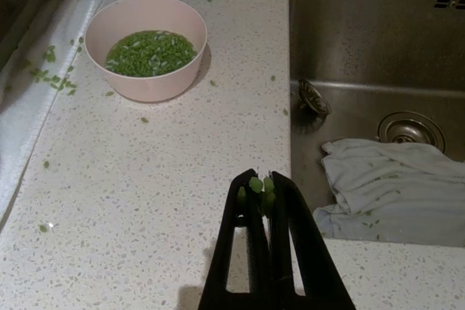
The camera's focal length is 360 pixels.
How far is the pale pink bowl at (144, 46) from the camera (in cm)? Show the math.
True size ≈ 12.3 cm
Edge pixels: (87, 27), (199, 64)
Size in the image = √((199 − 87)² + (64 − 27)²) = 118 px
Distance = focal length × true size ÷ size in the image = 360 × 12.3 ÷ 118 = 37.5 cm
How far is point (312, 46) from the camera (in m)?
0.620
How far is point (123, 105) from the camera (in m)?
0.385
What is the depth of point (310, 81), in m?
0.687
